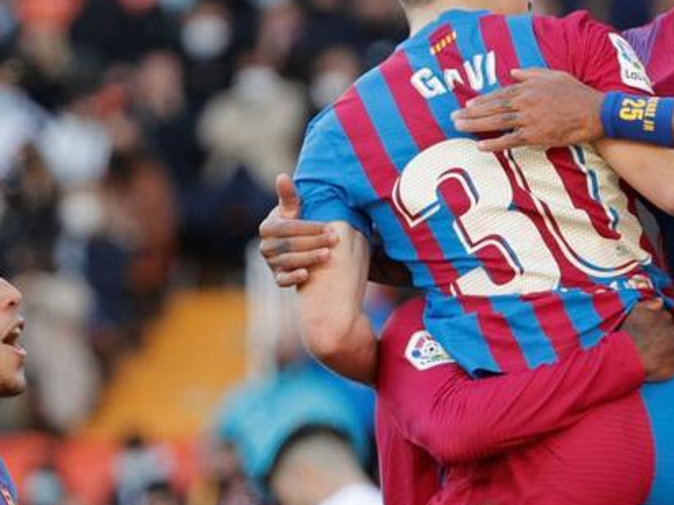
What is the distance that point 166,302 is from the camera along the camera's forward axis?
31.8 metres

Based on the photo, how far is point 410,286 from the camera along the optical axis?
11627mm

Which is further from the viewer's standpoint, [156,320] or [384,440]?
[156,320]

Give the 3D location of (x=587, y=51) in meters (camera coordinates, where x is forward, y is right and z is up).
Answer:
(11.35, 0.59, 0.47)

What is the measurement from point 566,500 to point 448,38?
1.22m

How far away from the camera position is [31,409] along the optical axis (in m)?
30.6

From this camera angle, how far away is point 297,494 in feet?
58.6

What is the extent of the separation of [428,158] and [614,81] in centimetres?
49

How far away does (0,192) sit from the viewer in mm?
32141

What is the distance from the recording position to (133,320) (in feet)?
104

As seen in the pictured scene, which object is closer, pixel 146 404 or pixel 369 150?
pixel 369 150

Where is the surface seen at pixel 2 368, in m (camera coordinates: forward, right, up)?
(12.60, -0.88, -0.30)

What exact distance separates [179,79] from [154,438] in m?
4.25

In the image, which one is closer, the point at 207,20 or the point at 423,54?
the point at 423,54

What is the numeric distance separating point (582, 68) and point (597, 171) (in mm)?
288

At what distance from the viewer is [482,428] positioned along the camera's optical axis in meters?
10.8

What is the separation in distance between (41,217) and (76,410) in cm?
153

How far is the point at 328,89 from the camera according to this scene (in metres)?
30.1

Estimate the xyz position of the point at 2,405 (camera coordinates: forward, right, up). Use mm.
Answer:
(30470, -2118, -971)

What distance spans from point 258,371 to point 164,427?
150 centimetres

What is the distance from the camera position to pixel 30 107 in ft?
110
